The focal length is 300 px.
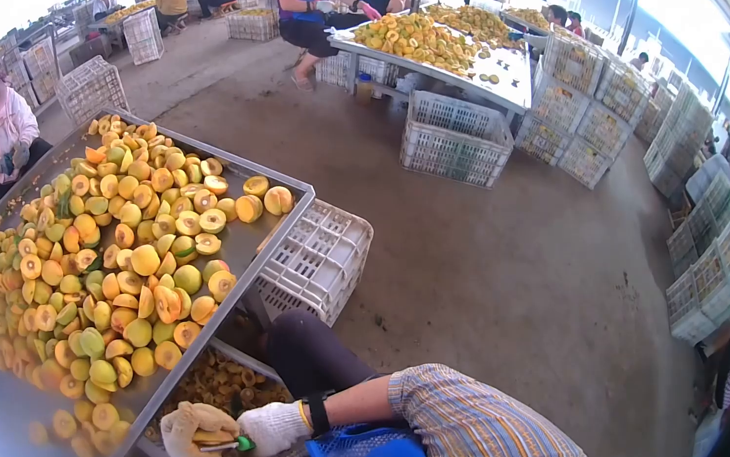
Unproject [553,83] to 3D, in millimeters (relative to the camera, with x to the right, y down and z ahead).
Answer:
(1136, -790, 1351)

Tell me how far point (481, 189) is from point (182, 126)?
1721 millimetres

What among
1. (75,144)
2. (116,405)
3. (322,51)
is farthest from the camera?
(322,51)

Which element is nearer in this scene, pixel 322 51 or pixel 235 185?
pixel 235 185

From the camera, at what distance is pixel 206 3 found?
2824 millimetres

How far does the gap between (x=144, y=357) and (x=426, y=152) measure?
52.34 inches

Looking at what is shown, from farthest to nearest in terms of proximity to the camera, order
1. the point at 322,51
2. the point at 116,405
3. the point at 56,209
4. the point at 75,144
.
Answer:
1. the point at 322,51
2. the point at 75,144
3. the point at 56,209
4. the point at 116,405

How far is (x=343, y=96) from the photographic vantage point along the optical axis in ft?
6.036

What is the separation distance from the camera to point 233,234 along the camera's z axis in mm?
666

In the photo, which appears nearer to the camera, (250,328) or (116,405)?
(116,405)

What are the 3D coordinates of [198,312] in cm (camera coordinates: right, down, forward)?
(-30.4, 16.4, 48.7)

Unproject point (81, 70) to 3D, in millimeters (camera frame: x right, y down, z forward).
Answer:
(-1545, -866, 919)

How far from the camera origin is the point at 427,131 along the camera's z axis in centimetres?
128.4

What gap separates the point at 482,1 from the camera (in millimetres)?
3497

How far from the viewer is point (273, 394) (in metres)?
0.631

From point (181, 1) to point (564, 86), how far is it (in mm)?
3851

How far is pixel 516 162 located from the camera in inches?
66.73

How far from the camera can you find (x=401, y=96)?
1.951m

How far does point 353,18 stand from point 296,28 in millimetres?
443

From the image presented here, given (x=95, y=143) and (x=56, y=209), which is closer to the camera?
(x=56, y=209)

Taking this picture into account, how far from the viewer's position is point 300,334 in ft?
1.615

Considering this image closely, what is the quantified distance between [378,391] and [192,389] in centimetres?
51.5

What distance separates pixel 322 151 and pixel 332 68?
0.767 metres
